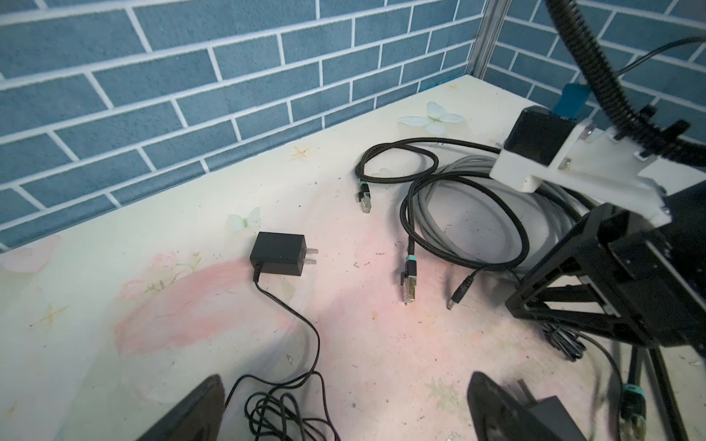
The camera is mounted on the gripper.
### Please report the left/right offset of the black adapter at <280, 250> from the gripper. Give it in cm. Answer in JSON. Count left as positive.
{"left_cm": 6.1}

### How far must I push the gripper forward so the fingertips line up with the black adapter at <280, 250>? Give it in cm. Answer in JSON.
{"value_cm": 15.9}

